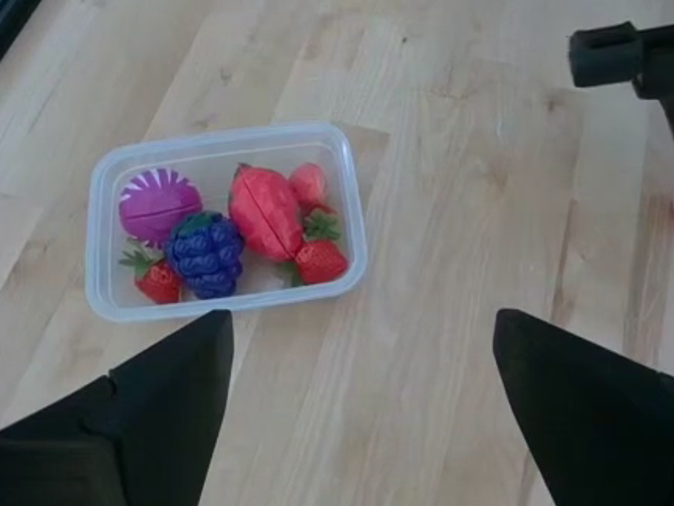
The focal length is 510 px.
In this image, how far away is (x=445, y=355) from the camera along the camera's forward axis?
335 millimetres

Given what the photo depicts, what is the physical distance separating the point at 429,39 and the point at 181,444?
16.63 inches

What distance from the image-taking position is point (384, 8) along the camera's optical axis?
1.450 feet

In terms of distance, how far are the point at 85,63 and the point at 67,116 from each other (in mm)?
55

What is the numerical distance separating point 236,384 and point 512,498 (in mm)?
183

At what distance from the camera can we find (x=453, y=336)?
13.37 inches

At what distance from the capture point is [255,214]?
325 mm

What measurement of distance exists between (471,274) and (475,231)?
0.03 meters

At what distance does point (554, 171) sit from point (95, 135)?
361 millimetres

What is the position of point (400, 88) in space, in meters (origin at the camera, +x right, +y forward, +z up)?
(0.051, 0.411, 0.134)

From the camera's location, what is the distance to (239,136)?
0.34 metres

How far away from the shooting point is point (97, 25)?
44.4 cm

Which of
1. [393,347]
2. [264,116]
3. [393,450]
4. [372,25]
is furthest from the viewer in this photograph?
[372,25]

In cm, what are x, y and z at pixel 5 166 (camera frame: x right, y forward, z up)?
(-26.6, 39.4, 7.0)

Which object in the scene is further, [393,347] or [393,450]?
[393,347]

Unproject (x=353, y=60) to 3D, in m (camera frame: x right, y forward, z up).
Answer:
(0.014, 0.423, 0.162)

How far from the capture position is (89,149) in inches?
15.68

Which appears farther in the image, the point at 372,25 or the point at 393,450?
the point at 372,25

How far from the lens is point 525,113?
40.0 centimetres

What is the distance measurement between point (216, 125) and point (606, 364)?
372 millimetres

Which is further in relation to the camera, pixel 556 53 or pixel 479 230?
pixel 556 53

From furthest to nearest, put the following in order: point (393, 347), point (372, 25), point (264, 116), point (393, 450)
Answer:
point (372, 25), point (264, 116), point (393, 347), point (393, 450)

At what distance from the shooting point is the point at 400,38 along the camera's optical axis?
1.411 ft
